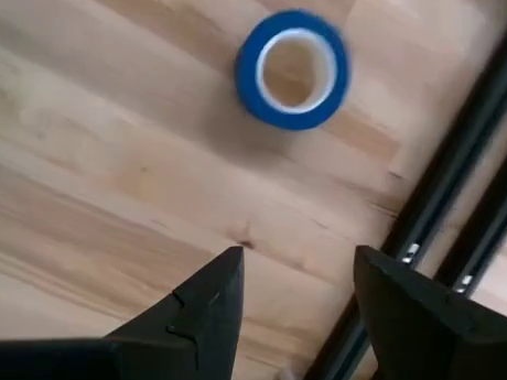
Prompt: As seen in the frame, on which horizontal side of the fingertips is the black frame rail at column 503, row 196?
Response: right

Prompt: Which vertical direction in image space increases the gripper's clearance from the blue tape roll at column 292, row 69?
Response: down

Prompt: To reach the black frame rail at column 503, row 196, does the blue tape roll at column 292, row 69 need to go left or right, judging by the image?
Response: right

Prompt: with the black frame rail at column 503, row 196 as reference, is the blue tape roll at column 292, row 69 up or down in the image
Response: up

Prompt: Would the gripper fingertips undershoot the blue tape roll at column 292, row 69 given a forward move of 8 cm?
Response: yes

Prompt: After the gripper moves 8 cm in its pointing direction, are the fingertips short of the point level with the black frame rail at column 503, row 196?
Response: yes

